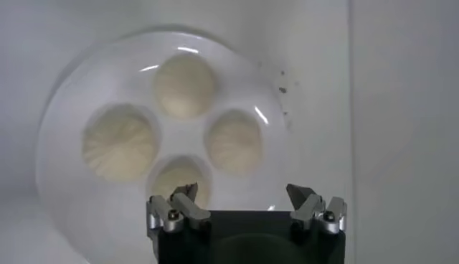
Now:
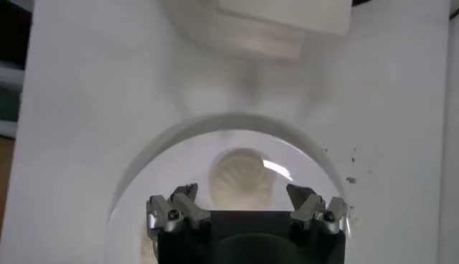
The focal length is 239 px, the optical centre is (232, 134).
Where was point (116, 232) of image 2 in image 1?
[53, 134]
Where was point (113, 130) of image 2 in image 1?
[40, 30]
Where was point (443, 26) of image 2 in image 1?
out of view
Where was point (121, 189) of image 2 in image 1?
[56, 94]
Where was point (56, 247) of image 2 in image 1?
out of view
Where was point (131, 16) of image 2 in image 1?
out of view
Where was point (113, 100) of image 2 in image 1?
out of view
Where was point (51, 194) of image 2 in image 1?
out of view
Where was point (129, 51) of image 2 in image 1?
out of view
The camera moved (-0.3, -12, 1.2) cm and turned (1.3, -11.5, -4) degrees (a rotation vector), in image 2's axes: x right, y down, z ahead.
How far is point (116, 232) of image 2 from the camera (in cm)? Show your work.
Same point in image 1: (53, 134)
Lens distortion: small
With the camera's turn undone = (53, 134) rotated by (-1.3, 11.5, 4) degrees = (119, 130)
Parallax in y = 130 − 232 = -102 px
Pixels from centre = 130 − 134 = -4 px
Depth = (focal length × move down − pixels from centre × move ahead) ÷ parallax = (239 × (-12) − (-4) × 1.2) ÷ (-102) = (-2868 − (-4.8)) ÷ (-102) = -2863.2 ÷ (-102) = 28.1 cm
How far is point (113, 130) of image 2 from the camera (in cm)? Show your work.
Same point in image 1: (40, 30)
Lens distortion: small
With the camera's turn undone = (40, 30) rotated by (-1.3, 11.5, 4) degrees = (116, 39)
Parallax in y = 39 − 130 = -91 px
Pixels from centre = 39 − 134 = -95 px
Depth = (focal length × move down − pixels from centre × move ahead) ÷ parallax = (239 × (-12) − (-95) × 1.2) ÷ (-91) = (-2868 − (-114)) ÷ (-91) = -2754 ÷ (-91) = 30.3 cm
